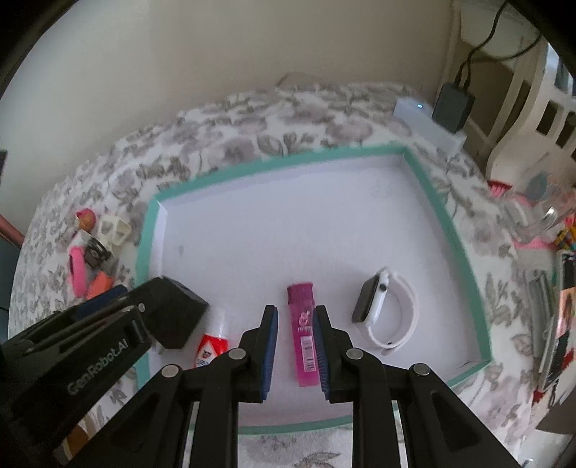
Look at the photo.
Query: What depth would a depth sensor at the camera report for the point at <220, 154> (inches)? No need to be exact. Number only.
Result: 10
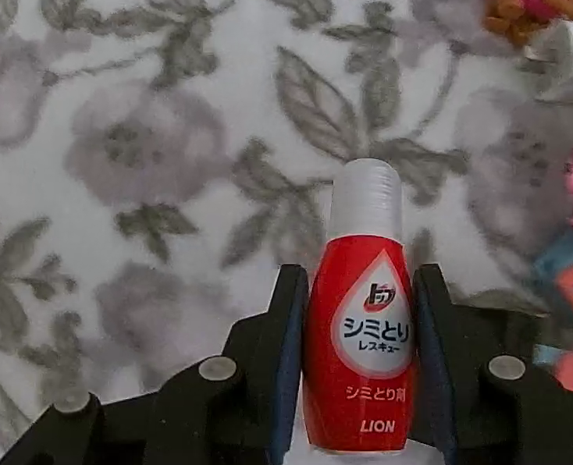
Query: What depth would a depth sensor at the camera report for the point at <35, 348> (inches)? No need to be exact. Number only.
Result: 7
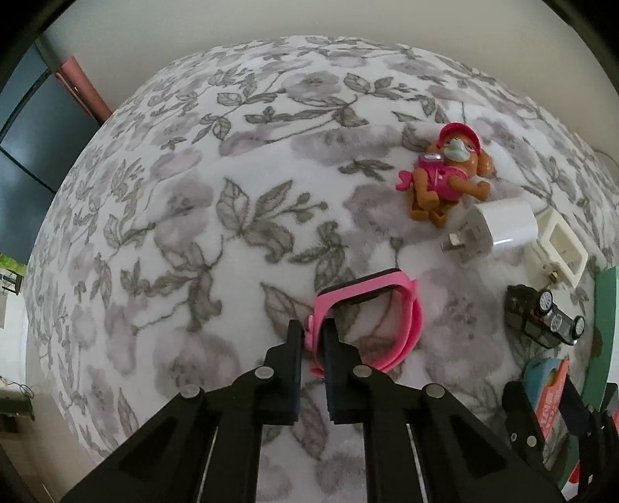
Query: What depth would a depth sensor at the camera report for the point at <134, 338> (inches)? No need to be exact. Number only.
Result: 6
